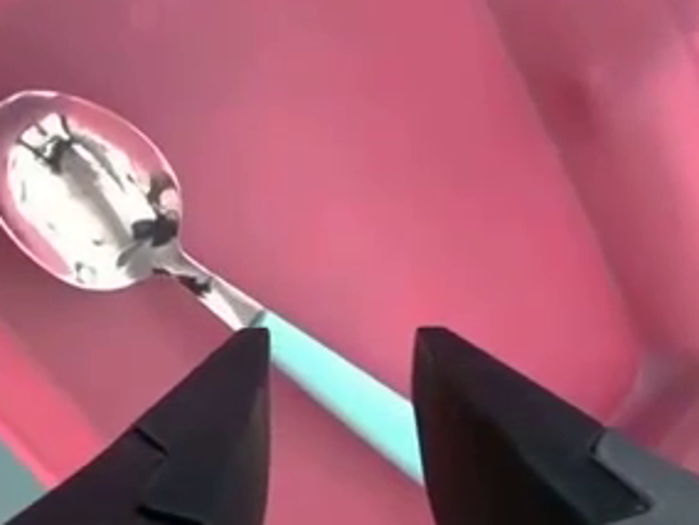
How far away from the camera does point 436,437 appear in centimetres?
9.8

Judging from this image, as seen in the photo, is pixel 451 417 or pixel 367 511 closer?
pixel 451 417

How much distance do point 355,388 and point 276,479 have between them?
0.04 m

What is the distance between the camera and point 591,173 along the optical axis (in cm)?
27.7

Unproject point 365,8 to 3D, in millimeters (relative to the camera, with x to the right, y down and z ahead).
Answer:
(4, -72, 230)

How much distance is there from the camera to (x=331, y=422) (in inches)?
9.47

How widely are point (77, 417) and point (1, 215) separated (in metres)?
0.06

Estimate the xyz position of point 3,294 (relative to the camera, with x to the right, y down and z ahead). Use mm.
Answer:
(-82, 8, 186)

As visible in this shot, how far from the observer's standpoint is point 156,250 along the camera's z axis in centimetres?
19.1

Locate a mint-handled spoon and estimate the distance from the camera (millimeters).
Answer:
(79, 193), 174 millimeters

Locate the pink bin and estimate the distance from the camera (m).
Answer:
(584, 166), 0.276 m

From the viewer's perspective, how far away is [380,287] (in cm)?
24.5

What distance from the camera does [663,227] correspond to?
0.27 metres

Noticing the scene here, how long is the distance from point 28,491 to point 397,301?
0.384ft

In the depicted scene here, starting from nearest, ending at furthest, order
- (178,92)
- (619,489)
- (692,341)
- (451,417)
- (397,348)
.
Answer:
(619,489)
(451,417)
(178,92)
(397,348)
(692,341)

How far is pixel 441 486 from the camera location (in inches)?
3.79

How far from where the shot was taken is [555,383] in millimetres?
293

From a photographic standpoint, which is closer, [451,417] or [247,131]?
[451,417]

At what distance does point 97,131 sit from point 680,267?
0.20m
